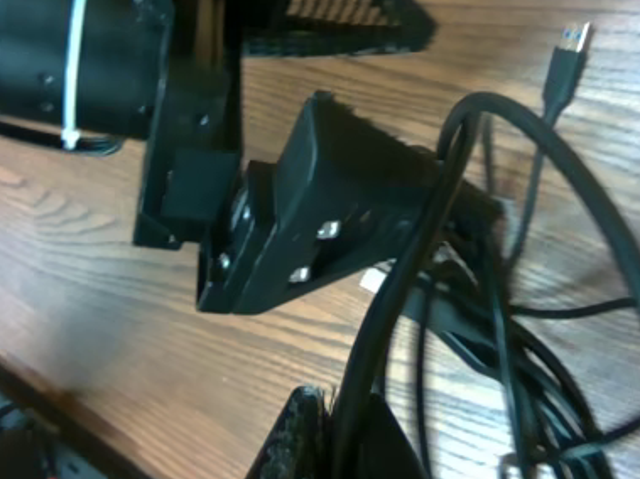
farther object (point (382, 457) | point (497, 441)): Point (497, 441)
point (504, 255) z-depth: 28.4cm
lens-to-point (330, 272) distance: 15.5cm
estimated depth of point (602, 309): 26.0cm
